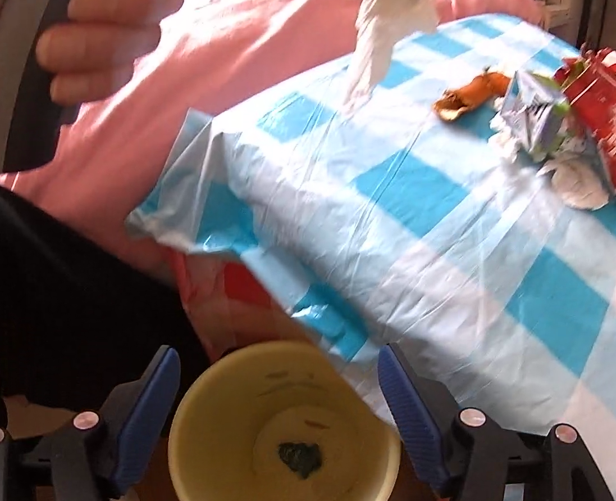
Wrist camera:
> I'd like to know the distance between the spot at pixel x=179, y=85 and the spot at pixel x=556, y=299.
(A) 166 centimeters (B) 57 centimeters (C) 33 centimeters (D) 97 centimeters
C
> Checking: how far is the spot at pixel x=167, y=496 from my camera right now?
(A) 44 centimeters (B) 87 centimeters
A
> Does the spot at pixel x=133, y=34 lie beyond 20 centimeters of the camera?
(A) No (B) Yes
A
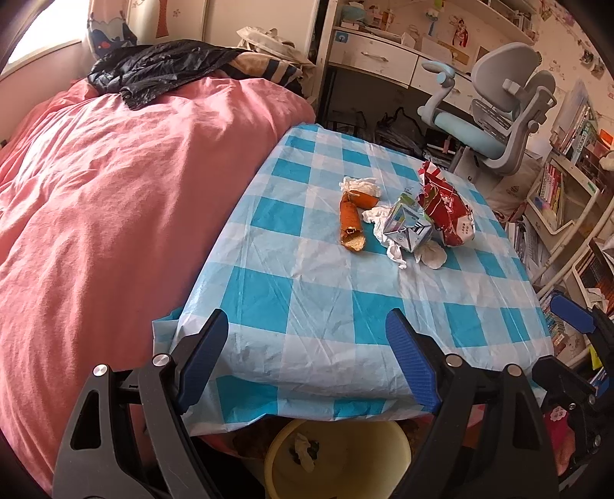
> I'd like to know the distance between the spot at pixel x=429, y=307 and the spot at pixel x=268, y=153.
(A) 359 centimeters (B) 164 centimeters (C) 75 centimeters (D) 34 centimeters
D
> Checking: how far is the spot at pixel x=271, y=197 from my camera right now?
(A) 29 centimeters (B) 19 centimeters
A
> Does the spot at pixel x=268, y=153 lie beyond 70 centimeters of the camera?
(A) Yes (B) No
B
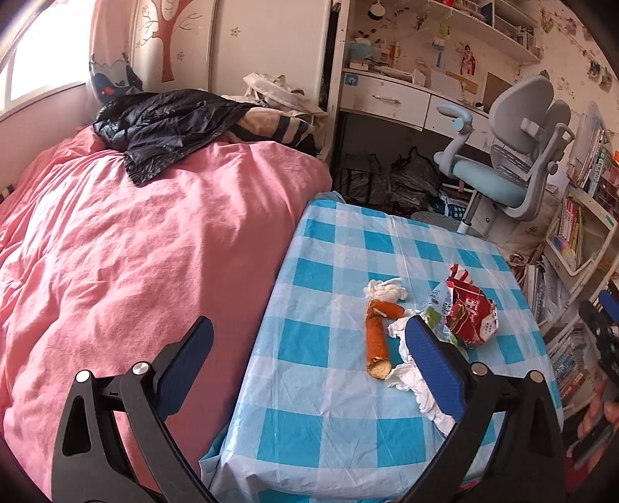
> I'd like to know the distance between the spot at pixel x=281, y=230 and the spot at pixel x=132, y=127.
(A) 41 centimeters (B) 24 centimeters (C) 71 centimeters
C
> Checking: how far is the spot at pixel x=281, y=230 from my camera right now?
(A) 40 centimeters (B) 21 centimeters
A
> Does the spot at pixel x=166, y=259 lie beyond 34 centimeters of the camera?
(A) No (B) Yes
A
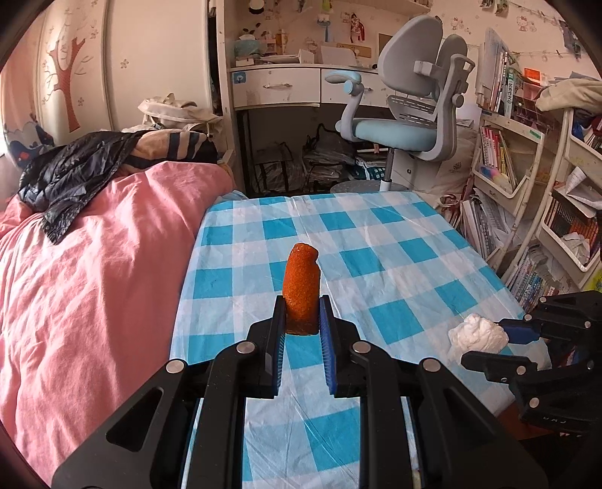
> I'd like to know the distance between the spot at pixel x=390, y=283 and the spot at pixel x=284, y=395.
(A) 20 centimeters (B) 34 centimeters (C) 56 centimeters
A
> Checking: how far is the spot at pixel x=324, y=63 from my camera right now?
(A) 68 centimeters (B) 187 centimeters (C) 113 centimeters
C
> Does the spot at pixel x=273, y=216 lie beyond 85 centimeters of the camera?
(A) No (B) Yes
A
